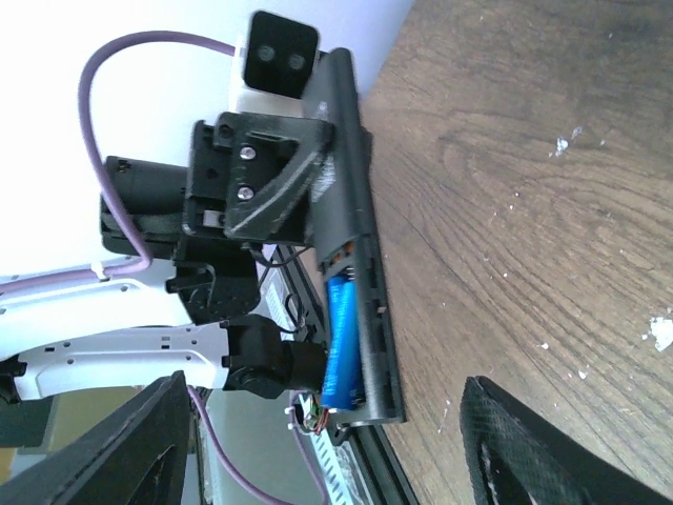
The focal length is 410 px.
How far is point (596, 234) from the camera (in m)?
0.299
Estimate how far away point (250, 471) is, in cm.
68.7
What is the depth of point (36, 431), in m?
0.933
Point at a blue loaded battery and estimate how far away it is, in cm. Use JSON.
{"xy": [342, 386], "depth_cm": 13.9}
